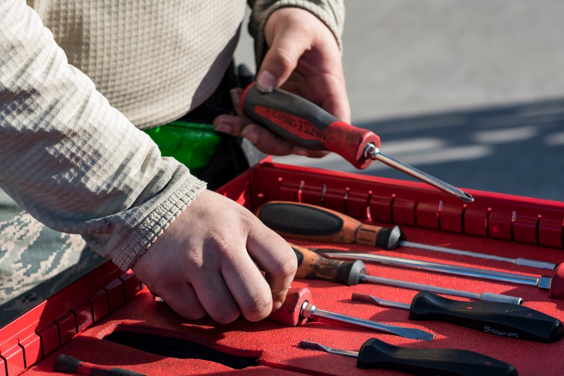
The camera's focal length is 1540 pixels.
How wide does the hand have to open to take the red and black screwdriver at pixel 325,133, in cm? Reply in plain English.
2.7 centimeters
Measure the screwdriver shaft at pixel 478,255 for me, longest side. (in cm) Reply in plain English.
I'd put the screwdriver shaft at pixel 478,255 at 11.3 centimeters.
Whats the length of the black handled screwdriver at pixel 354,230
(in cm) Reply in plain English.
Approximately 22.9 centimeters.
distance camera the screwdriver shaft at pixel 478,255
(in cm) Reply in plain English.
The camera is 112.2 centimeters from the screwdriver shaft at pixel 478,255.
